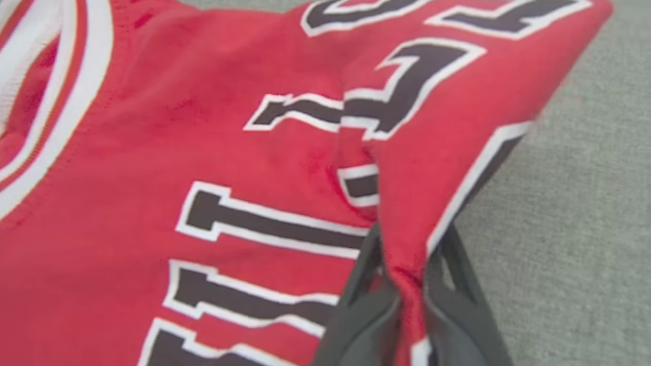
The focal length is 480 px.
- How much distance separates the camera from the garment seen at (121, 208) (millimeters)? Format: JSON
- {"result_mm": 144}
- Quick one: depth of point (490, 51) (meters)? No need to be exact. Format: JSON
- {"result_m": 0.09}
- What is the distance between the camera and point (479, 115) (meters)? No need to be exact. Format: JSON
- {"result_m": 0.09}
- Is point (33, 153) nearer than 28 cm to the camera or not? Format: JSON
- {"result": true}
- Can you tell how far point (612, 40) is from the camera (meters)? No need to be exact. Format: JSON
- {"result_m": 0.19}
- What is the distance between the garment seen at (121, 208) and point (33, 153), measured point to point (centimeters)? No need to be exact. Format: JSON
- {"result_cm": 4}
